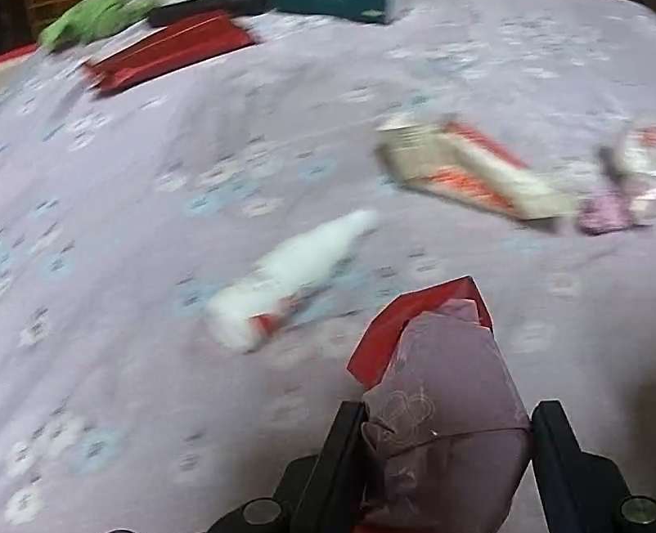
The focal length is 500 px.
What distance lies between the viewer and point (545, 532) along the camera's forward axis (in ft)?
0.540

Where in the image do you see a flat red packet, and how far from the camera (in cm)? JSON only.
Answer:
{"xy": [169, 51], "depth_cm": 44.2}

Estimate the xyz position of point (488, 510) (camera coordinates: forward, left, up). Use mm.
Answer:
(95, -32, -53)

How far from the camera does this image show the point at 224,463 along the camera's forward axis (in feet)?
0.656

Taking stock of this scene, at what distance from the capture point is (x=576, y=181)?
309mm

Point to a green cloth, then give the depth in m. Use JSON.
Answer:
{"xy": [87, 15], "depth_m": 0.499}

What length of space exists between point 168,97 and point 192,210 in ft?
0.525

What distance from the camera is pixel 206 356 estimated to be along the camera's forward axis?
9.29 inches

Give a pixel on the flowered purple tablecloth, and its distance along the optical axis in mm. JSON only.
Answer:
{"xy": [128, 199], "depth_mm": 318}

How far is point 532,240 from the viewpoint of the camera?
0.897ft

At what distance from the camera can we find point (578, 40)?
484 mm

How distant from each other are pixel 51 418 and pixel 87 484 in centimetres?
4.2

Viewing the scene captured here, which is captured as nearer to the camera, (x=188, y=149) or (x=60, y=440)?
(x=60, y=440)

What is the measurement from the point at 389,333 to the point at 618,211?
0.200m

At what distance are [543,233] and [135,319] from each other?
235 mm

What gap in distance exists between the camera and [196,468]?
199 mm

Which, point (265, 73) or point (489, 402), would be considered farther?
point (265, 73)

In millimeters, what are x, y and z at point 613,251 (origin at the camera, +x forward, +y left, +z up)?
(264, -168, 10)

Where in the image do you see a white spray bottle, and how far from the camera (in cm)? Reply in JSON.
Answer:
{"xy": [291, 279], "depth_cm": 23.3}

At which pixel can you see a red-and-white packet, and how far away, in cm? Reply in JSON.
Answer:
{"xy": [472, 167], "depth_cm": 27.1}

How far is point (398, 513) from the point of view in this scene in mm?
98

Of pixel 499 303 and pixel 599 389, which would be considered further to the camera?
pixel 499 303
